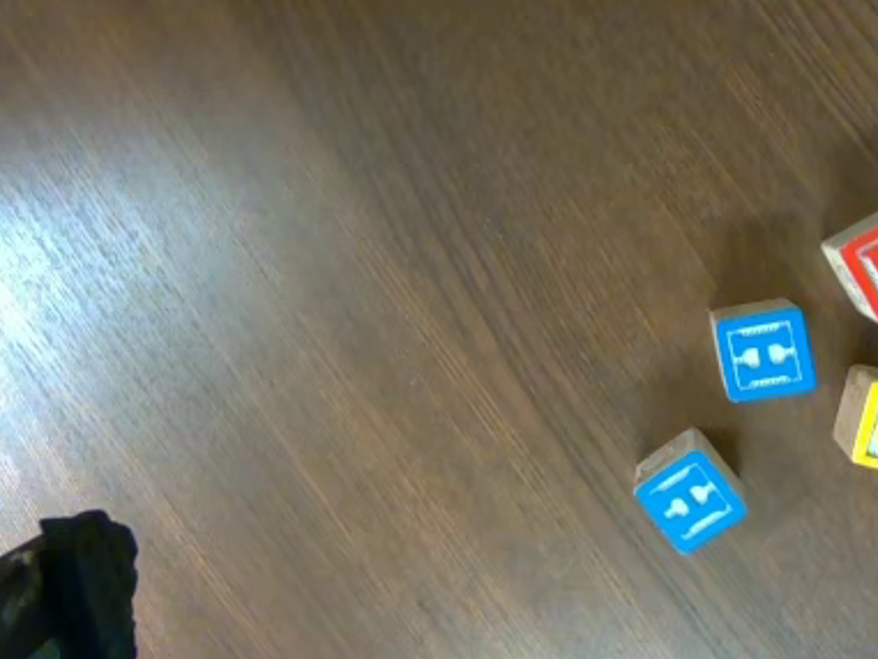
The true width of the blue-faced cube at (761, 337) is 3.1 cm.
